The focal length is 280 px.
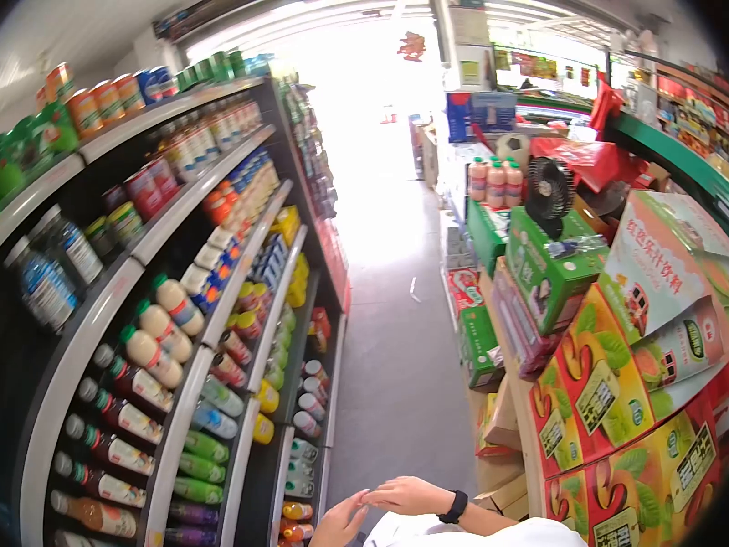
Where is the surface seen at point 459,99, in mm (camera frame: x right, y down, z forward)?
(425, -756, 997)

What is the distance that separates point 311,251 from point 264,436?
3.013ft

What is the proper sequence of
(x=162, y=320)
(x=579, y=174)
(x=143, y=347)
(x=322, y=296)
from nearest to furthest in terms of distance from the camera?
(x=143, y=347) < (x=162, y=320) < (x=579, y=174) < (x=322, y=296)

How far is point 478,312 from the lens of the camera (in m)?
1.36

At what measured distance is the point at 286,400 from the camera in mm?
992

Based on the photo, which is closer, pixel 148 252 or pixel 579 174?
pixel 148 252

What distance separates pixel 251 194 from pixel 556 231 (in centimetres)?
92.8

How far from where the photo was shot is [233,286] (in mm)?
709

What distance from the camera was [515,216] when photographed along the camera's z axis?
0.63m

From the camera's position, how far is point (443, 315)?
1.80 meters

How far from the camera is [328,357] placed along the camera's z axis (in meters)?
1.52

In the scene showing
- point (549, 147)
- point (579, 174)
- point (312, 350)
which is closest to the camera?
point (579, 174)

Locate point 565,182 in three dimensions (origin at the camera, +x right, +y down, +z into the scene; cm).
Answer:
(41.1, -18.3, 43.8)

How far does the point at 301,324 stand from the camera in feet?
4.21

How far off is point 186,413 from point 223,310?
0.938ft

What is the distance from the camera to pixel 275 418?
91.9cm

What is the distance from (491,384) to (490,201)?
823 mm

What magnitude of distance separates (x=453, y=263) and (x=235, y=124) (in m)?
1.46

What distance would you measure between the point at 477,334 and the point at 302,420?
0.91m

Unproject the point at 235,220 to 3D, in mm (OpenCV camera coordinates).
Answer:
(-391, -163, 775)

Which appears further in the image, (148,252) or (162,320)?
(162,320)

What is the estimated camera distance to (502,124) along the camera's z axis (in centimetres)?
118.0

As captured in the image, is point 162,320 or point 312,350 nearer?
point 162,320
